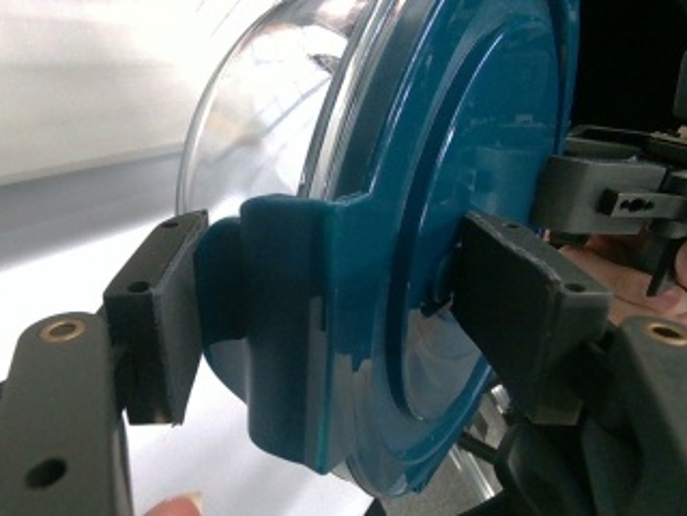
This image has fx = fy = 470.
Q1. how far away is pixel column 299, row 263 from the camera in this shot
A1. 82 millimetres.

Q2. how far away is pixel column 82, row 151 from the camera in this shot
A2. 269 millimetres.

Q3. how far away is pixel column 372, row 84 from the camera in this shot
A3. 89 millimetres.

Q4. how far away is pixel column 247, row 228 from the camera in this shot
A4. 84 millimetres.

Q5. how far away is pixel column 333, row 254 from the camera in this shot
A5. 80 millimetres.

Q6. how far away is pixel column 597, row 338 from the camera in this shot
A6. 82 millimetres.

